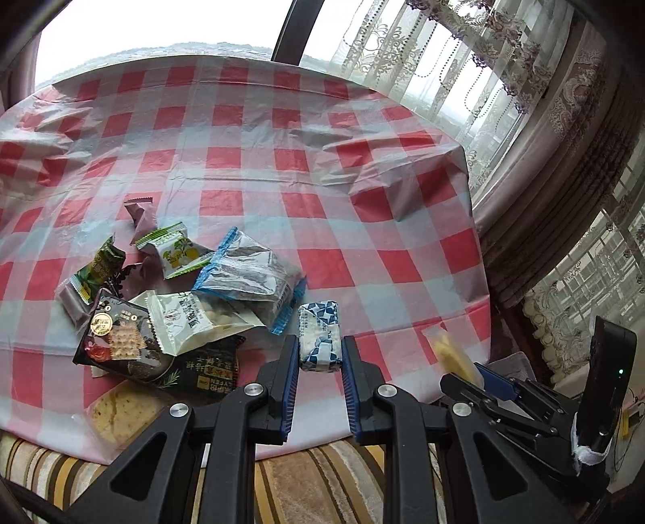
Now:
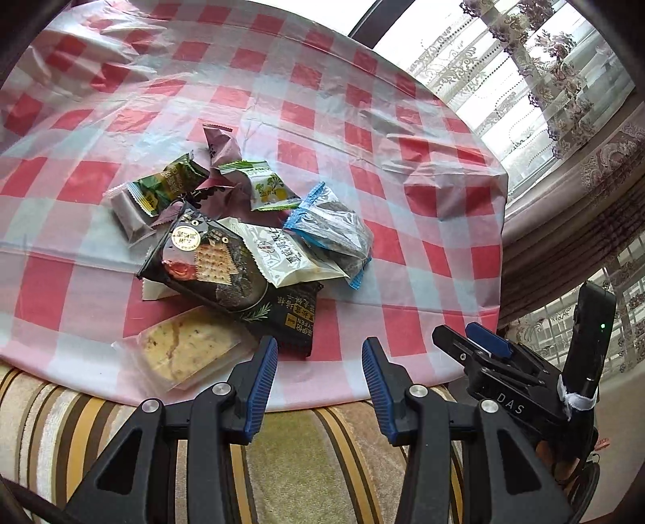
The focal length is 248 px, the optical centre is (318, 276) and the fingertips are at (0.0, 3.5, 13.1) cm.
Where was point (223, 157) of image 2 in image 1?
[139, 232]
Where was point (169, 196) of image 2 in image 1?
[100, 282]
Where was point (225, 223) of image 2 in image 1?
[139, 299]
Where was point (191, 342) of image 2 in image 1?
[125, 410]
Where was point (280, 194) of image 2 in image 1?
[191, 254]
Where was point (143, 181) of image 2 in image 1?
[80, 272]
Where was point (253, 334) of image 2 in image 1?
[175, 398]
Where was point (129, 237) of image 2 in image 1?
[75, 325]
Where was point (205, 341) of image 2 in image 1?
[135, 408]
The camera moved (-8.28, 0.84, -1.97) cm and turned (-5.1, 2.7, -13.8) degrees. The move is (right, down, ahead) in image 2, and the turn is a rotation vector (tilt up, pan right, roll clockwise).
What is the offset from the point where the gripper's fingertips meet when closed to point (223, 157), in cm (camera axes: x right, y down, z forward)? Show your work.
In image 1: (139, 232)
Lens distortion: too large to triangulate
Estimated depth: about 20.9 cm
Right of the camera: about -9.3 cm
Down from the camera: about -11.6 cm
Offset = (right, down, depth) - fingertips = (-9.3, -11.6, 20.9) - (0.0, 3.5, 13.1) = (-9.3, -15.1, 7.8) cm
Would the fingertips close on that exact spot? no
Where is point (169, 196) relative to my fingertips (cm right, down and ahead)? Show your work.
In image 1: (100, 282)
Lens distortion: too large to triangulate
Estimated depth: about 17.5 cm
Right of the camera: about -12.6 cm
Down from the camera: about -6.8 cm
Offset = (right, down, depth) - fingertips = (-12.6, -6.8, 17.5) - (0.0, 3.5, 13.1) = (-12.6, -10.3, 4.4) cm
Would the fingertips close on that exact spot? no
